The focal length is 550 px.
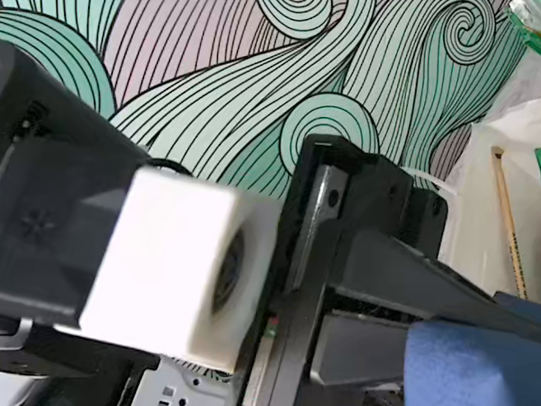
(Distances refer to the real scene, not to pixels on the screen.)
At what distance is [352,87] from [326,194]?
674 mm

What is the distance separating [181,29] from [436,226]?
1.963 ft

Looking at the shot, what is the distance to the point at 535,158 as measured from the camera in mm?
444

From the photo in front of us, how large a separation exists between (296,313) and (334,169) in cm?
4.8

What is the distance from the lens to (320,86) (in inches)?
32.74

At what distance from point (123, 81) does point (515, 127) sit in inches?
19.60

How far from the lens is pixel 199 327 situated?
123 mm

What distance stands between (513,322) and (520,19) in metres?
0.502

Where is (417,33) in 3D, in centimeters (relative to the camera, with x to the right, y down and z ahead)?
(22.1, -24.8, 84.3)

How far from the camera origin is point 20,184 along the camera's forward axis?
13.0 centimetres

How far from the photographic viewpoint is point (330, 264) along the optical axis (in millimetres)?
180

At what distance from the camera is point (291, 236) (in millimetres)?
195

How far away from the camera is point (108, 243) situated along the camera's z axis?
12.2 cm

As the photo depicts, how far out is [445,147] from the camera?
91.9 cm

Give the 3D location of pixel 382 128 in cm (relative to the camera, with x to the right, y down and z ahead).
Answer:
(17.3, -10.8, 87.8)

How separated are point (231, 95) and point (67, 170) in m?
0.686

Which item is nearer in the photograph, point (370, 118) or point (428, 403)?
point (428, 403)

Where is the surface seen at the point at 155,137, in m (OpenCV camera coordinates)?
(-0.130, -0.079, 0.797)

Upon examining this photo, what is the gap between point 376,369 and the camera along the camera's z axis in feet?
0.542
